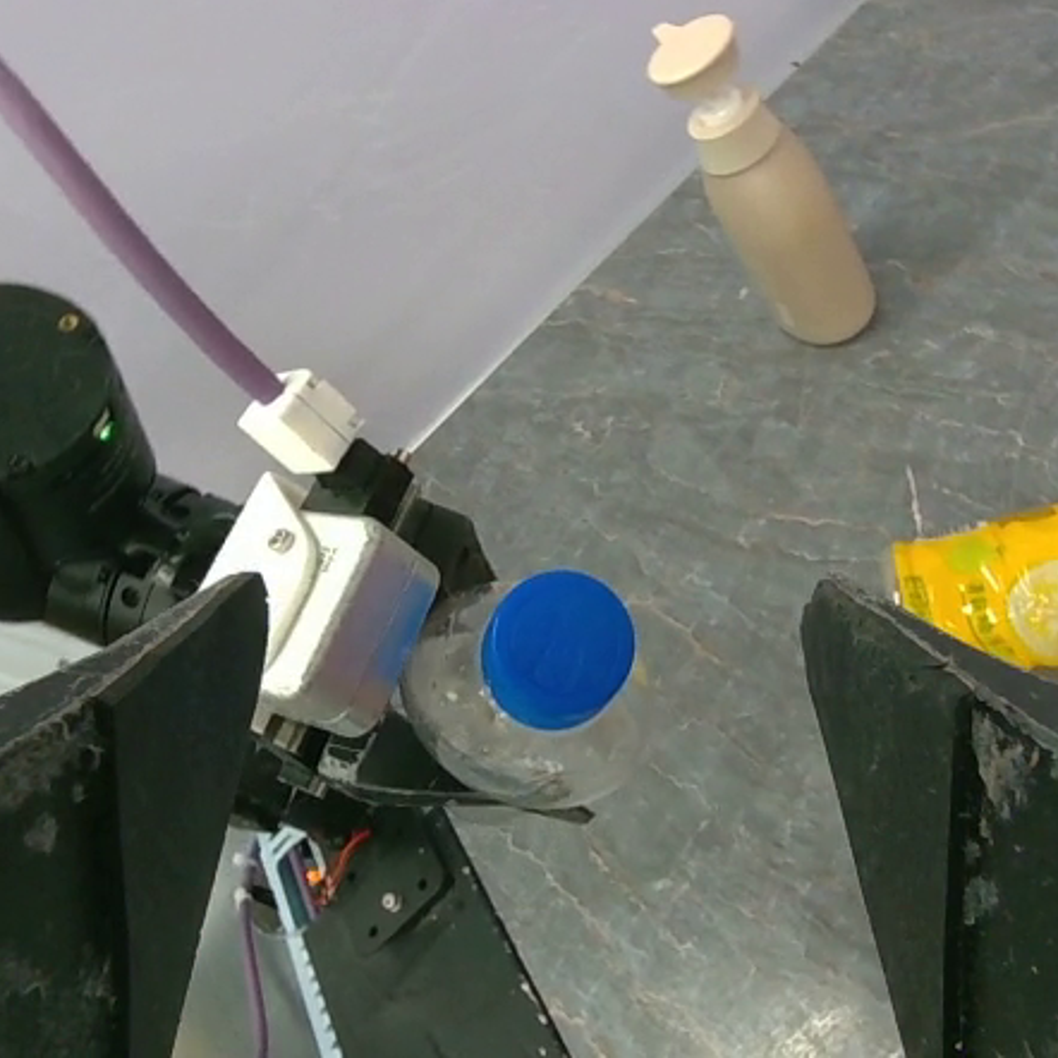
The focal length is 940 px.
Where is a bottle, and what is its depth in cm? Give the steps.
Position in the image: (781, 219)
Edges: (681, 27), (846, 340)
Size in the image = √((846 - 681)² + (340 - 27)²) = 354 px
Actual size ≈ 21.1 cm
Depth = focal length · actual size / size in the image = 940 · 21.1 / 354 = 56.0 cm
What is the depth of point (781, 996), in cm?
41.1
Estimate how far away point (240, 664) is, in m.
0.14
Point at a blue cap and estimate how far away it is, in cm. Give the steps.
Position in the image: (558, 640)
Edges: (500, 706), (613, 592)
Size in the image = √((613 - 500)² + (706 - 592)²) = 161 px
Actual size ≈ 3.2 cm
Depth = focal length · actual size / size in the image = 940 · 3.2 / 161 = 18.7 cm
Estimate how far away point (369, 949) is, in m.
0.53
